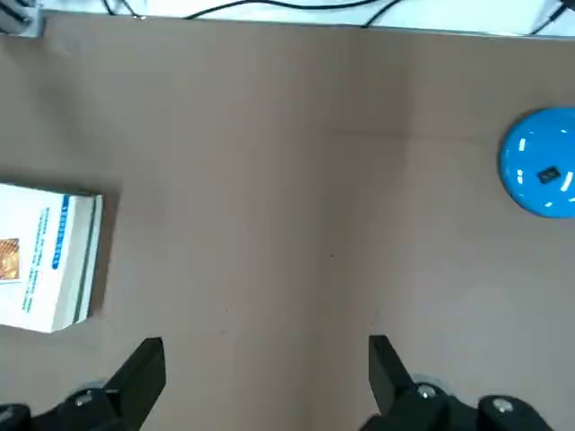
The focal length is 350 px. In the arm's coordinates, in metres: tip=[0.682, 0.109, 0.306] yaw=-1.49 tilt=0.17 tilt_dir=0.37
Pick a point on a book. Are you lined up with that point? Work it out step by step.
Book: pixel (48, 228)
Spot straight below the gripper: (294, 269)
Error right in the image ≈ -0.297 m
Error up in the image ≈ 0.055 m
Image right, in the arm's axes = (cos(yaw), sin(yaw)) = (cos(-1.49), sin(-1.49)) = (0.081, -0.997)
Image up, in the arm's axes = (-sin(yaw), cos(yaw)) = (0.997, 0.081)
Move = error right * image right + error up * image up = -0.297 * (0.081, -0.997) + 0.055 * (0.997, 0.081) = (0.031, 0.301) m
Goal = tip + move = (0.682, 0.109) + (0.031, 0.301) = (0.713, 0.410) m
Length of the move = sqrt(0.031^2 + 0.301^2) = 0.303 m
Lined up (within 0.02 m)? 0.303 >= 0.02, so no
